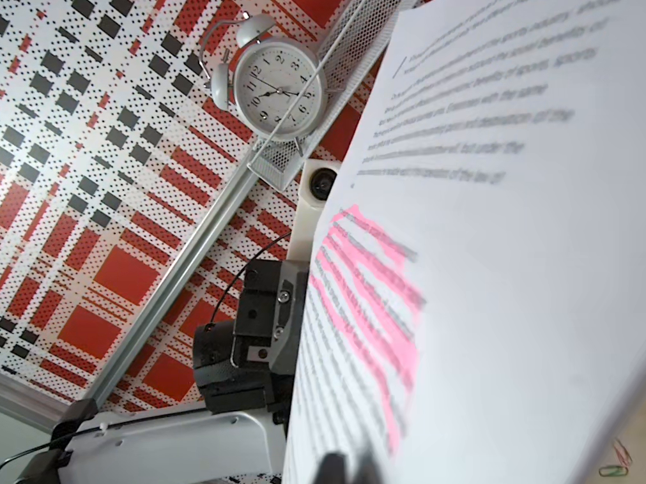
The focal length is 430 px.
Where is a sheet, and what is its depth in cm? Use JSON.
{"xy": [600, 104], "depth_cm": 6.3}
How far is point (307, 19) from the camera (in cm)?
56.7
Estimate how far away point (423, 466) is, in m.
0.079
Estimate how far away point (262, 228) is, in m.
0.658
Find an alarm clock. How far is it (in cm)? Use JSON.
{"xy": [276, 75], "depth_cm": 50.6}
